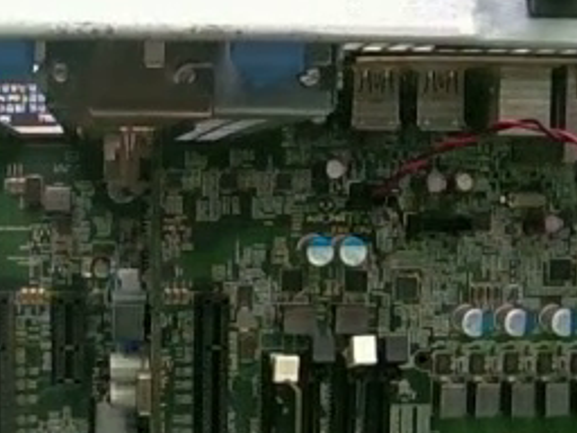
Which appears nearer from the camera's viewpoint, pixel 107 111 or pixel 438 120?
pixel 107 111

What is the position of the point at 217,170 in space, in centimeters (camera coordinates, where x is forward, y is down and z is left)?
(25.6, -1.3, 2.1)

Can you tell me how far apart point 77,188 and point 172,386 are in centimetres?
6.3

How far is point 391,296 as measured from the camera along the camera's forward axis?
26.8 centimetres

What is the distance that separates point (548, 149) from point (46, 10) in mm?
203

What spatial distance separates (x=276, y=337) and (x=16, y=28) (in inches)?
6.79

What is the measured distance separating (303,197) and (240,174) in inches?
0.77

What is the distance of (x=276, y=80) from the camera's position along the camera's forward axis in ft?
0.48

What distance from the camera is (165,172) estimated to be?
253 mm

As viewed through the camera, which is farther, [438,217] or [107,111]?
[438,217]

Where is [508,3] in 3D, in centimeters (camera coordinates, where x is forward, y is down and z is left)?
(11.3, -2.6, -2.6)

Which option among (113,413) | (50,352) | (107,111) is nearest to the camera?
(107,111)

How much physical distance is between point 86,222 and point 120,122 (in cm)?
9.4

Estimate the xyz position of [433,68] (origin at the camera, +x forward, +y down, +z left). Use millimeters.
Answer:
(248, -39, -38)

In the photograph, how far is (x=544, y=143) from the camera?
0.876ft

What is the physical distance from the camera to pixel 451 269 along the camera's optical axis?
0.27m

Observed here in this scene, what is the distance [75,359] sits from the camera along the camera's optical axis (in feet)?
0.81

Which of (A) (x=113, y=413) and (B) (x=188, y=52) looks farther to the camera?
(A) (x=113, y=413)

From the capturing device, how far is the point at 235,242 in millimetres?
258

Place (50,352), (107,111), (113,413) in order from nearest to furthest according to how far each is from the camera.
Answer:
(107,111), (113,413), (50,352)

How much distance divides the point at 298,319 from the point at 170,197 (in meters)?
0.05

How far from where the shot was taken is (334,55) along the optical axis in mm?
151

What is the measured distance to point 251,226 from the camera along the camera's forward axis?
259 mm
